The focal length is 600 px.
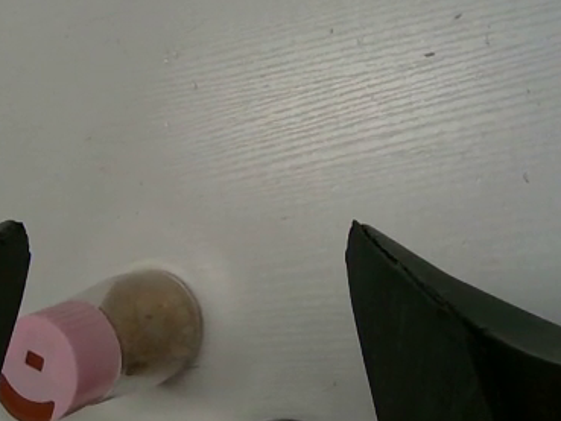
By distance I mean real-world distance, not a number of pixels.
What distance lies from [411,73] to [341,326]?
13.2 centimetres

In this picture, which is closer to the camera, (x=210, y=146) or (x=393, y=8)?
(x=393, y=8)

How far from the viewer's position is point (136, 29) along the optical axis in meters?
0.345

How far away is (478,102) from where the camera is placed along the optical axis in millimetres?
293

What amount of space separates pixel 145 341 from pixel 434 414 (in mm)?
207

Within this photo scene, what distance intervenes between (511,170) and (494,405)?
8.91 inches

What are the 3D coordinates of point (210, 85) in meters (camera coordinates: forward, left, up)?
(0.332, 0.040, 0.071)

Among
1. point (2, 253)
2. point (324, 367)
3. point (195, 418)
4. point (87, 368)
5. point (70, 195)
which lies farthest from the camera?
point (70, 195)

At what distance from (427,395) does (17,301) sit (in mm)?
93

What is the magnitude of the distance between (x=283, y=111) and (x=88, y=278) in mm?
156

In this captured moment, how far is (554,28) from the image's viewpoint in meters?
0.283

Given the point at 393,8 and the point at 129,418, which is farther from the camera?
the point at 129,418

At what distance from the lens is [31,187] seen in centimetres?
36.8

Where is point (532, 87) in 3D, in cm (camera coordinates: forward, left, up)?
(28.6, -11.6, 5.8)

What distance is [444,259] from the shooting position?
299 mm

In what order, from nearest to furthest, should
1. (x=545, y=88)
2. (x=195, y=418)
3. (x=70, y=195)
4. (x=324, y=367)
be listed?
1. (x=545, y=88)
2. (x=324, y=367)
3. (x=195, y=418)
4. (x=70, y=195)

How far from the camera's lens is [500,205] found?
11.47 inches

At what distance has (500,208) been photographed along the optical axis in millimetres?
291

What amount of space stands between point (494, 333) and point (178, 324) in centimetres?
24.7

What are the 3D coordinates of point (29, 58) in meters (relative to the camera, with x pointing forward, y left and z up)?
(0.367, 0.164, 0.099)

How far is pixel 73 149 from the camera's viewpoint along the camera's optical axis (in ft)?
1.177

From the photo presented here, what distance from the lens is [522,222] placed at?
0.289m

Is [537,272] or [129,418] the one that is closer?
[537,272]
